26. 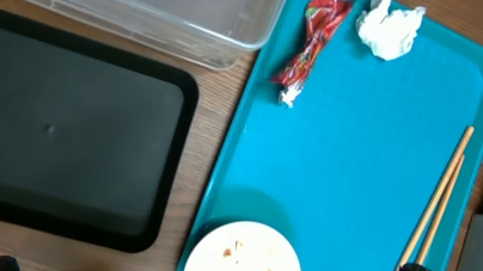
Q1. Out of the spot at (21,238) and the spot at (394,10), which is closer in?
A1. The spot at (21,238)

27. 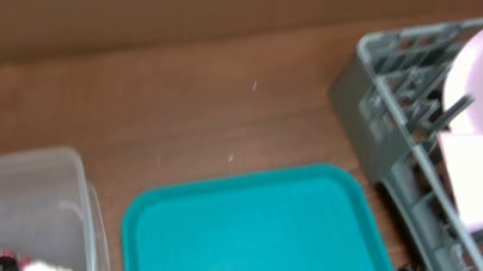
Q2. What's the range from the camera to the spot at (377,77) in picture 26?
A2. 47.7 centimetres

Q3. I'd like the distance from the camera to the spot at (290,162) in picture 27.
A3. 53.4 centimetres

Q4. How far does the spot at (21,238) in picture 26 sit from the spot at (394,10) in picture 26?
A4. 47.5 centimetres

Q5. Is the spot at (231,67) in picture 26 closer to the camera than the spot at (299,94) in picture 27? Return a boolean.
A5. True

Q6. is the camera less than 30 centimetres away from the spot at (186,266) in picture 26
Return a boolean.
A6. False

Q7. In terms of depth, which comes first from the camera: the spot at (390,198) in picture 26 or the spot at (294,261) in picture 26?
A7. The spot at (294,261) in picture 26

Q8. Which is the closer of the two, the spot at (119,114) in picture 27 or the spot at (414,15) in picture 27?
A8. The spot at (119,114) in picture 27

